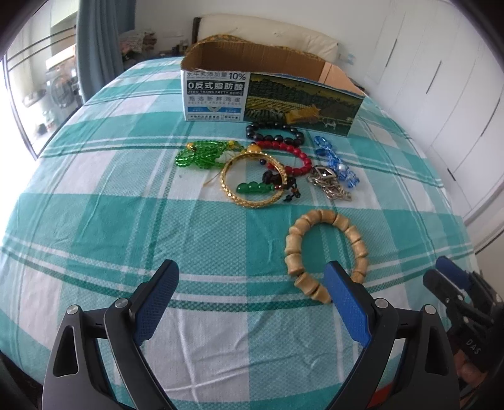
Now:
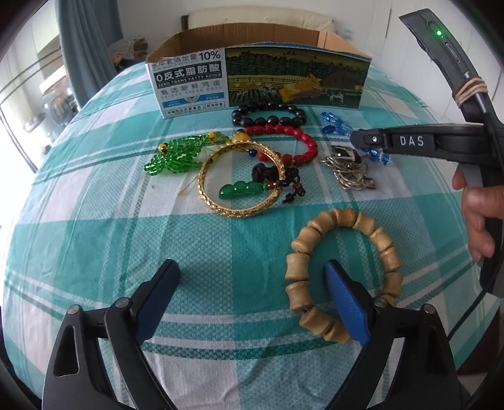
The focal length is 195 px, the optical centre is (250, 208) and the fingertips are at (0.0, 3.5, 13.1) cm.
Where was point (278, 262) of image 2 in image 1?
[279, 241]
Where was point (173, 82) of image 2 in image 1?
[202, 91]
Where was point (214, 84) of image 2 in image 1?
[235, 100]
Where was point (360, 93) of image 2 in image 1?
[350, 123]
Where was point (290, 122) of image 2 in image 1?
[292, 142]
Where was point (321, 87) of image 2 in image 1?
[319, 115]
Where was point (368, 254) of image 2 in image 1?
[343, 244]
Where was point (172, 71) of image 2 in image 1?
[203, 82]
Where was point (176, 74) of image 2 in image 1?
[206, 86]
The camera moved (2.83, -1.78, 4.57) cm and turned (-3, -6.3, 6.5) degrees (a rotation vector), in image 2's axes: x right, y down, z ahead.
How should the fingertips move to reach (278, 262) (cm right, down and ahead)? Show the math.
In image 1: (279, 241)
Lens distortion: small
Without the rotation = (279, 241) rotated by (3, 6.3, -6.5) degrees = (304, 226)
Parallax in y = 226 - 262 = -36 px
Pixels from centre = 226 - 208 = 18 px
Depth = (focal length * move down - pixels from centre * move ahead) / parallax = (195 * (-1.78) - 18 * 4.57) / (-36) = (-347.1 - 82.26) / (-36) = -429.36 / (-36) = 11.9 cm
Right of the camera = (x - centre x) * depth / focal length = (278 - 250) * 11.9 / 195 = 1.7 cm
Down from the camera = (y - centre y) * depth / focal length = (262 - 208) * 11.9 / 195 = 3.3 cm
From the fingertips = (right, down, depth) - fingertips = (1.7, 3.3, 11.9) - (0.0, 3.5, 13.1) = (1.7, -0.2, -1.2) cm
Between the fingers? yes
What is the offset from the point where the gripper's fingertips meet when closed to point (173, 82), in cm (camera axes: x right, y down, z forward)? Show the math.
In image 1: (202, 91)
Lens distortion: too large to triangulate
Depth by eye: about 17.2 cm
Right of the camera: about -8.6 cm
Down from the camera: about -14.2 cm
From the fingertips = (right, down, depth) - fingertips = (-8.6, -14.2, 17.2) - (0.0, 3.5, 13.1) = (-8.6, -17.7, 4.1) cm
Between the fingers? no
